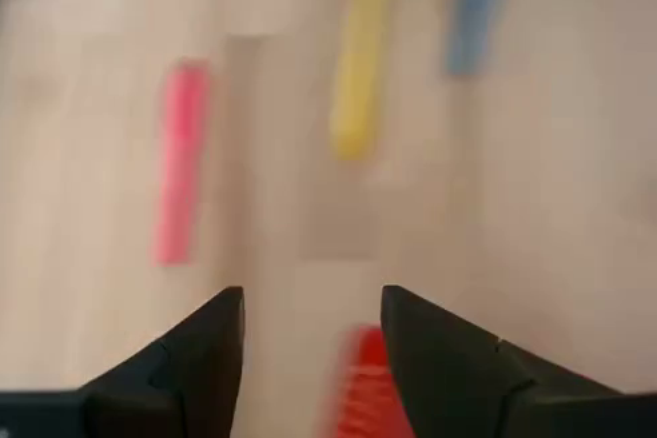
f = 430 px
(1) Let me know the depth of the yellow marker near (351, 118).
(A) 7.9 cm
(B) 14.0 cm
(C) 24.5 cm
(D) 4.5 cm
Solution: C
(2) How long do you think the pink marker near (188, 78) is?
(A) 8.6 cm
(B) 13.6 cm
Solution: B
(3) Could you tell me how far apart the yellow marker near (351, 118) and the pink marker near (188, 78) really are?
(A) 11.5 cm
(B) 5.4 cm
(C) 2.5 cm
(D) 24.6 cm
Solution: A
